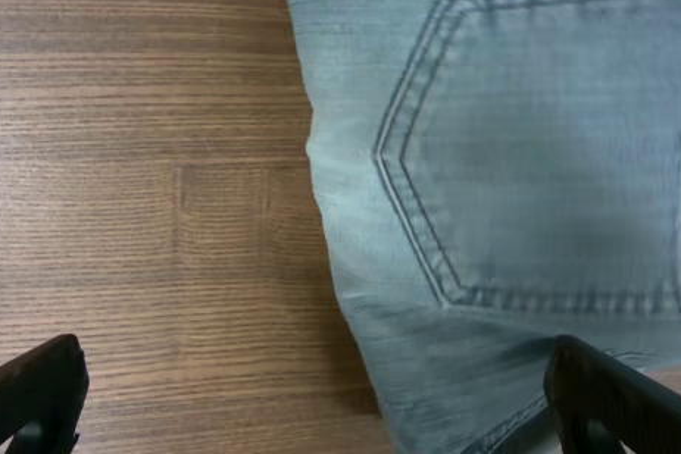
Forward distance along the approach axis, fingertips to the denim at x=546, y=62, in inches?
6.3 in
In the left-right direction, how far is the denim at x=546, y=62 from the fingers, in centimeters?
10.8 cm right
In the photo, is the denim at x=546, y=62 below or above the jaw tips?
above
